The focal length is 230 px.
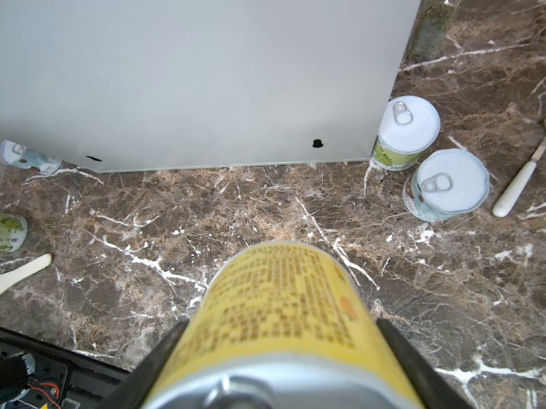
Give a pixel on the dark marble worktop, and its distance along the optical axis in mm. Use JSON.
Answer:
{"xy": [268, 212], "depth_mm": 376}

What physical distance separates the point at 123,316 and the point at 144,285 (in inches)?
2.37

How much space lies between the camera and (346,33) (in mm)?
151

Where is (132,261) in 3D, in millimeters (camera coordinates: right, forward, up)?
(-251, 429, -96)

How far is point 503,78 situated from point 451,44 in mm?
90

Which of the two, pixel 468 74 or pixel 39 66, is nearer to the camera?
pixel 39 66

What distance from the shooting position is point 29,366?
0.423 meters

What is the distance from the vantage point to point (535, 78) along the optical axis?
0.306 meters

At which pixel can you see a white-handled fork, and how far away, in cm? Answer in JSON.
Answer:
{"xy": [532, 166], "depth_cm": 28.0}

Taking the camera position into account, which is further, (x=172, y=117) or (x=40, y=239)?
(x=40, y=239)

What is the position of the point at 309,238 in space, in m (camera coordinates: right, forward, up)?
(0.057, 0.350, -0.049)

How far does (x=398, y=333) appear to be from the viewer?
3.42 inches

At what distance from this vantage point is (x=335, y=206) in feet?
1.143

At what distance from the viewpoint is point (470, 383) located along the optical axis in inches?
10.40

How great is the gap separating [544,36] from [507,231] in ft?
0.925

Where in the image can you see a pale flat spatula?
[10, 279]

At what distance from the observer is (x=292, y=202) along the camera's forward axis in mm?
368

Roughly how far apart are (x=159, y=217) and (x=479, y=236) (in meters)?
0.500

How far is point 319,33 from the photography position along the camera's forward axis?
0.153m
